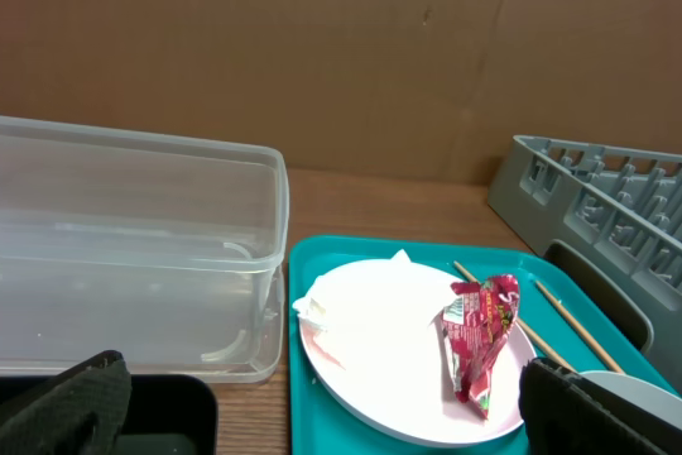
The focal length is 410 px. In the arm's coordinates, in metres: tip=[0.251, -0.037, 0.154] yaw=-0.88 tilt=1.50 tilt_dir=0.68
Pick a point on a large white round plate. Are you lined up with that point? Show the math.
Large white round plate: pixel (397, 396)
Going straight down, the gripper lands: below the image
Gap right in the image ≈ 0.078 m
Gap up in the image ≈ 0.124 m
Image right, in the arm's axes = (cos(yaw), sin(yaw)) = (cos(-0.88), sin(-0.88)) = (0.637, -0.771)
Image up, in the arm's axes = (-sin(yaw), cos(yaw)) = (0.771, 0.637)
Move = gap right · image right + gap up · image up = 0.078 · (0.637, -0.771) + 0.124 · (0.771, 0.637) = (0.145, 0.019) m
New position = tip + move = (0.251, -0.037) + (0.145, 0.019) = (0.396, -0.018) m
Distance to move = √(0.145² + 0.019²) = 0.146 m
Lined up (within 0.02 m)? 0.146 ≥ 0.02, so no
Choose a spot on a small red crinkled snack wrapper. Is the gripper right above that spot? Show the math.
Small red crinkled snack wrapper: pixel (479, 317)
Going straight down, the gripper lands: below the image
Gap right in the image ≈ 0.150 m
Gap up in the image ≈ 0.190 m
Image right, in the arm's axes = (cos(yaw), sin(yaw)) = (cos(-0.88), sin(-0.88)) = (0.637, -0.771)
Image up, in the arm's axes = (-sin(yaw), cos(yaw)) = (0.771, 0.637)
Move = gap right · image right + gap up · image up = 0.150 · (0.637, -0.771) + 0.190 · (0.771, 0.637) = (0.242, 0.005) m
New position = tip + move = (0.251, -0.037) + (0.242, 0.005) = (0.493, -0.032) m
Distance to move = √(0.242² + 0.005²) = 0.242 m
Lined up (within 0.02 m)? 0.242 ≥ 0.02, so no
